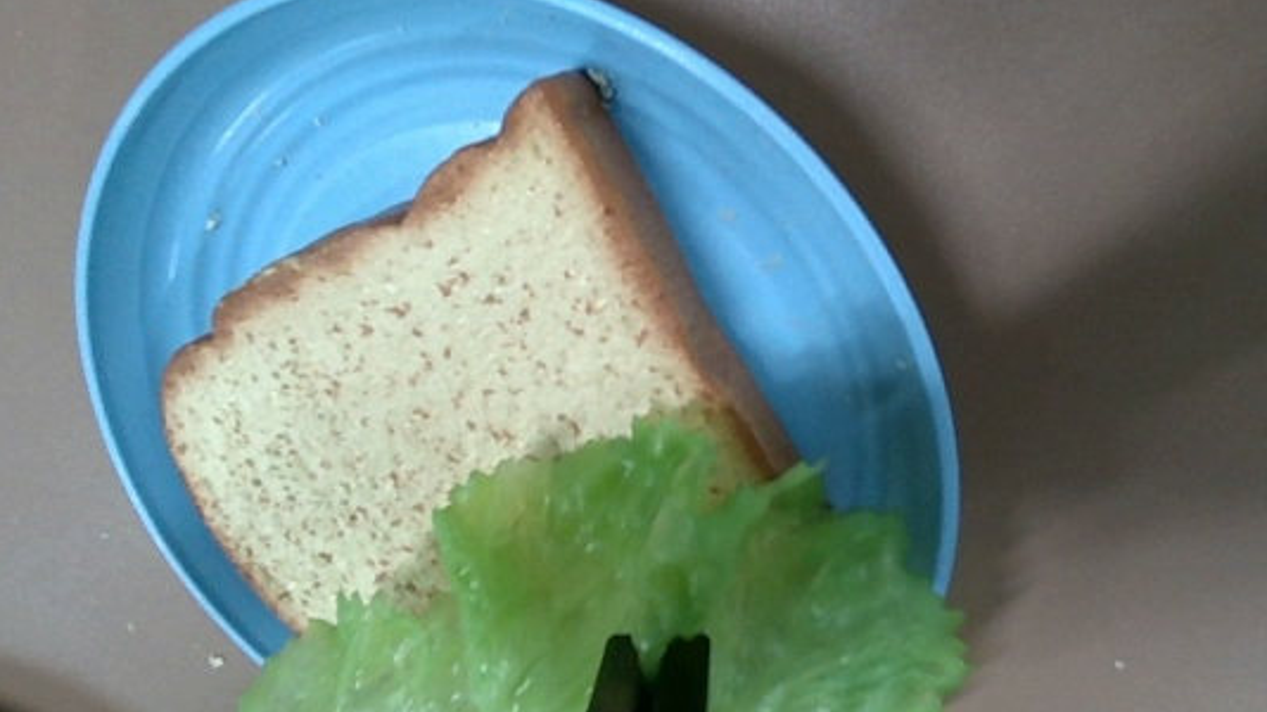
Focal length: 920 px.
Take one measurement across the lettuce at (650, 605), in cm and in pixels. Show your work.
Physical size ≈ 12.6 cm
Edge pixels: (308, 629), (929, 587)
Size in the image = √((929 − 308)² + (629 − 587)²) = 622 px
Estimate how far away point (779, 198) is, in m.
0.175
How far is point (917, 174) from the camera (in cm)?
17.2
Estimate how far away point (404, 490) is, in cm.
20.4
